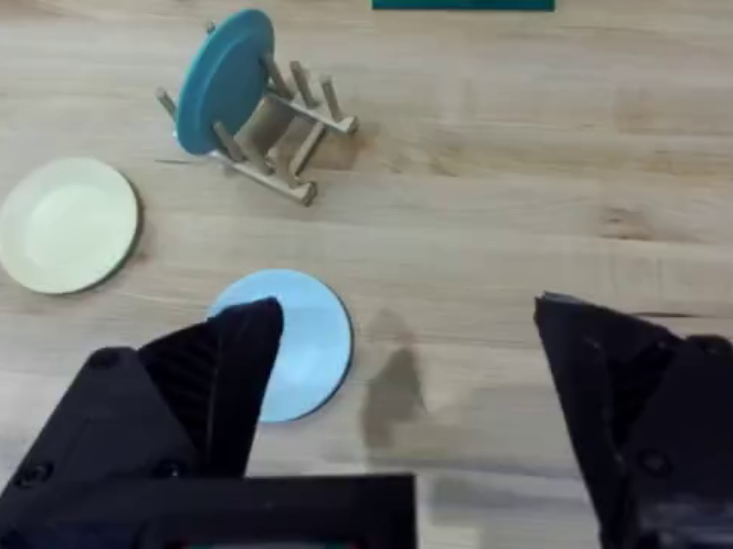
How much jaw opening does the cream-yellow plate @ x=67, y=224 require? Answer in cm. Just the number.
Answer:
11.7
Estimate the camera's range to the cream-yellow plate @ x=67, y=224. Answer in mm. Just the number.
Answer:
457
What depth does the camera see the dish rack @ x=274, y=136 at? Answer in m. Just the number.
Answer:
0.469
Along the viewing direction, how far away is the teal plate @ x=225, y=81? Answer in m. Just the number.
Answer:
0.384
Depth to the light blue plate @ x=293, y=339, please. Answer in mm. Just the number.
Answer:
419
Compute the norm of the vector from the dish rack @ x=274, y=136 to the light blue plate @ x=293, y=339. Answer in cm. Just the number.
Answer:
17.3
